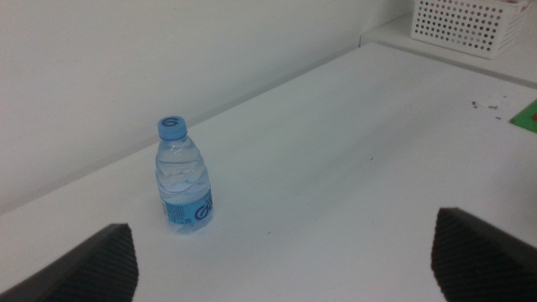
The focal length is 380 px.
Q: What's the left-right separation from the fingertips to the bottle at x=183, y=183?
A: Left 10.8 centimeters
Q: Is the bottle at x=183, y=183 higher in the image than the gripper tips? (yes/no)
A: Yes
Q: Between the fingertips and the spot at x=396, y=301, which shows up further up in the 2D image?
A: The fingertips
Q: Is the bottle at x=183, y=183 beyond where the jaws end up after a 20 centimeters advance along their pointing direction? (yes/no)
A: Yes
